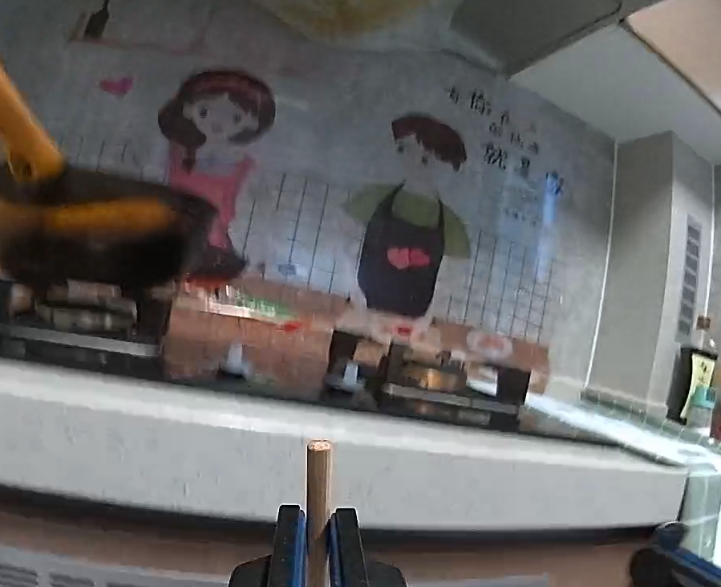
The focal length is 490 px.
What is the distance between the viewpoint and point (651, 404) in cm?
90.9

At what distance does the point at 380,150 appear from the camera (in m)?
0.910

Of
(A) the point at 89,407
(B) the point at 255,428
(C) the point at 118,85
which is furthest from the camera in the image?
(C) the point at 118,85

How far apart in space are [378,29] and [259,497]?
33.13 inches

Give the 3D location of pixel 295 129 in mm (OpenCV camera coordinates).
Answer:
(-110, -300, 856)

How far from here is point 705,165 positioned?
99.9 centimetres

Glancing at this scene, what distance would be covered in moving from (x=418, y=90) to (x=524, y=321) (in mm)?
525

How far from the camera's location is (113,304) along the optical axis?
0.478 m

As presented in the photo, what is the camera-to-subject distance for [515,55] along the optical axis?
92.0 cm

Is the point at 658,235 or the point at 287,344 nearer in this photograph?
the point at 287,344

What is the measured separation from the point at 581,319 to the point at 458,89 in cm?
58.1

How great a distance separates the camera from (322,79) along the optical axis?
873 millimetres

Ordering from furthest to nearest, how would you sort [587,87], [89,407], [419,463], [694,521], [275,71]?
[587,87]
[275,71]
[694,521]
[419,463]
[89,407]

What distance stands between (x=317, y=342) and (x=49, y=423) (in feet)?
2.122

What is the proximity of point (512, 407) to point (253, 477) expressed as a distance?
1.377ft

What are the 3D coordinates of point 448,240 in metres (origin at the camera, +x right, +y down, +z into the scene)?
(0.172, -0.107, 0.957)

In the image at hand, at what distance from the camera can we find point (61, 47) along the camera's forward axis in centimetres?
70.5

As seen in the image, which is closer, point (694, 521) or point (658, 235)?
point (694, 521)

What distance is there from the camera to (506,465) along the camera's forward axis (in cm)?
29.7

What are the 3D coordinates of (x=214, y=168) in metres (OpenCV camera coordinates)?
(-0.243, -0.222, 0.807)

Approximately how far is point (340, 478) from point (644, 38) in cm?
92.4

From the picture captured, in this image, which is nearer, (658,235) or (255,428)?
(255,428)

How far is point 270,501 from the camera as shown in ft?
0.801
